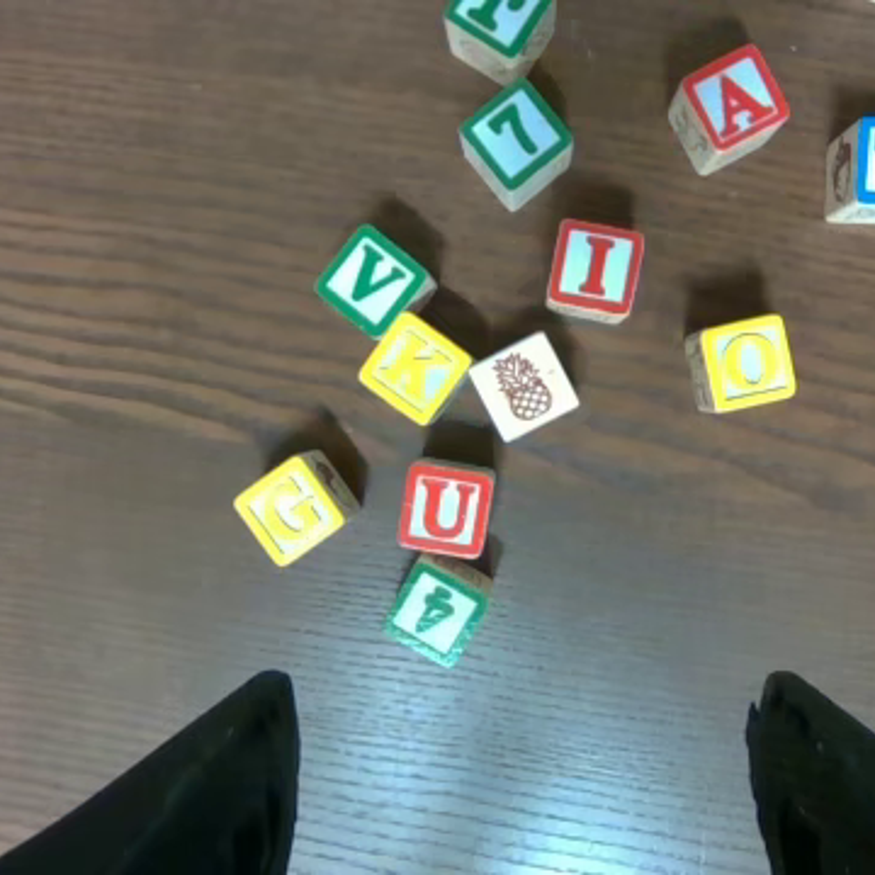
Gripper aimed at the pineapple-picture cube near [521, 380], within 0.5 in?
No
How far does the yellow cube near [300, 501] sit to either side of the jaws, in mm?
77 mm left
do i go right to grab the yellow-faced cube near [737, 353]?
Yes
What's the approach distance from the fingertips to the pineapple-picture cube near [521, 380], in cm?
Approximately 18.8 cm
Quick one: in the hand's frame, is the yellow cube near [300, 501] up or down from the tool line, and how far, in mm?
72 mm down
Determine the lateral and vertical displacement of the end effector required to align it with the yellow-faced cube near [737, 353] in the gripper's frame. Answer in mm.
77 mm right / 23 mm down
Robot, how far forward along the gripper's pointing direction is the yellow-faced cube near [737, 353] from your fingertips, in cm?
Approximately 19.2 cm
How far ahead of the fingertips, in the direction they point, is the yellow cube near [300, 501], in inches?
Approximately 6.8 in
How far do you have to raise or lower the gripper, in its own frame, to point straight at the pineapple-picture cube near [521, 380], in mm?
32 mm down
